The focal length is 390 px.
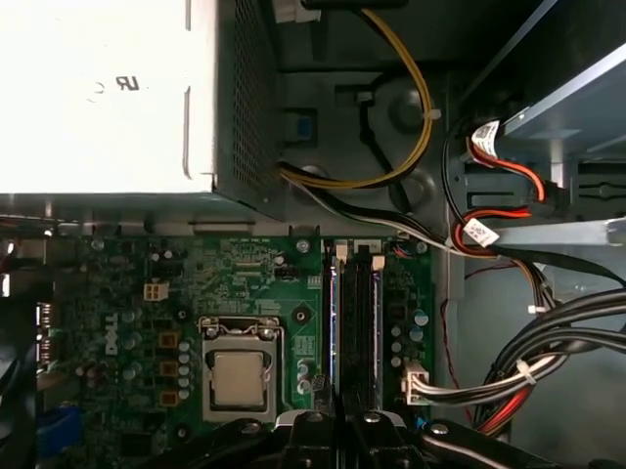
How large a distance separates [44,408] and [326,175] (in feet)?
0.700

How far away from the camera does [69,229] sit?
249 mm

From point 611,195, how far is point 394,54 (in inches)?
6.33

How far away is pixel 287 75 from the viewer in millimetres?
254

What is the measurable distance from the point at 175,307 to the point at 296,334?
0.258 feet

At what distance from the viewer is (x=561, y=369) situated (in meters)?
0.255

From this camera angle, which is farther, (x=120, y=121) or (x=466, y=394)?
(x=466, y=394)

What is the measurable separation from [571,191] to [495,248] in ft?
0.347

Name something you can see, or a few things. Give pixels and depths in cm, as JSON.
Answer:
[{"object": "processor socket", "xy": [239, 376], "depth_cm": 23.6}]

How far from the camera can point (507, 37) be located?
7.76 inches

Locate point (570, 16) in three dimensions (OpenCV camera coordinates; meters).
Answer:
(0.087, -0.076, 0.129)

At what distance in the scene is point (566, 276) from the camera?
0.187 meters

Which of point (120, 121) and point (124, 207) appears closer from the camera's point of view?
point (120, 121)

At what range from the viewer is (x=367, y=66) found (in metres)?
0.247

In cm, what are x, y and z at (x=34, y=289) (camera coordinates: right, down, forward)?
(-15.6, 2.8, 21.6)

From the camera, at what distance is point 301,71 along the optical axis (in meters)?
0.257

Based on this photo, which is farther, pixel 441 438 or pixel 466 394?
pixel 466 394

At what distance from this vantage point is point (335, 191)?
244 millimetres
